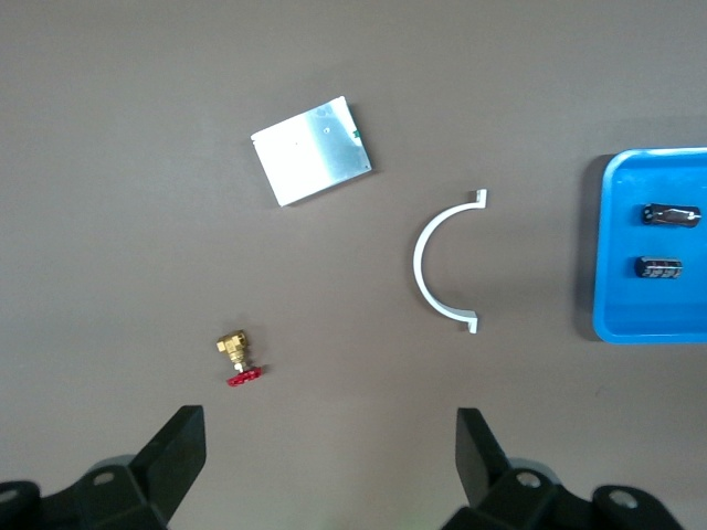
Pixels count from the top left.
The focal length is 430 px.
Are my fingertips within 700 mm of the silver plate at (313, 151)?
Yep
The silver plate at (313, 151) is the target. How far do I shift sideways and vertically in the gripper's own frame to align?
Left 47 mm and up 180 mm
